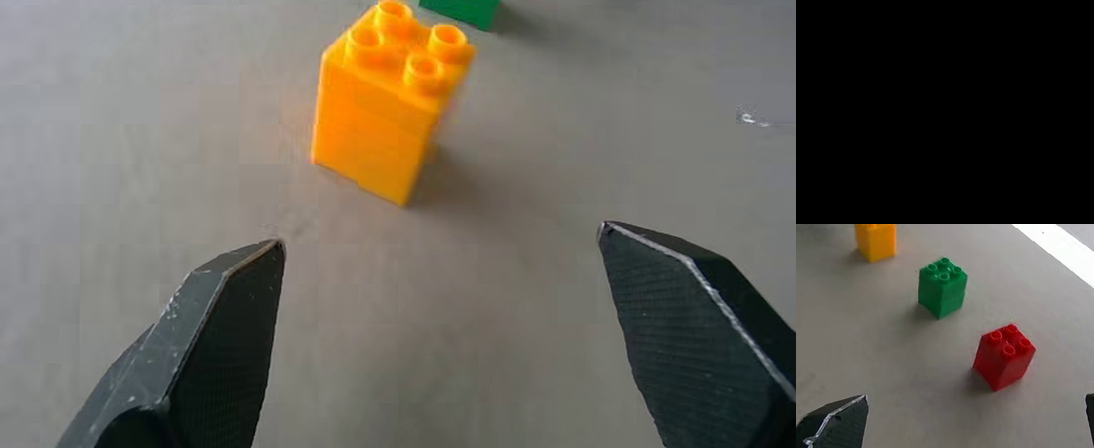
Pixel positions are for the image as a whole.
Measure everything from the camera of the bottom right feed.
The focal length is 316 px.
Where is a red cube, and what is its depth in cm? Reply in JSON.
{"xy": [1003, 355], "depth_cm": 22.2}
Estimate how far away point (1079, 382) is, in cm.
25.9
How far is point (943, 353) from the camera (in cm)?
26.3
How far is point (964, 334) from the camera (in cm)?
27.9
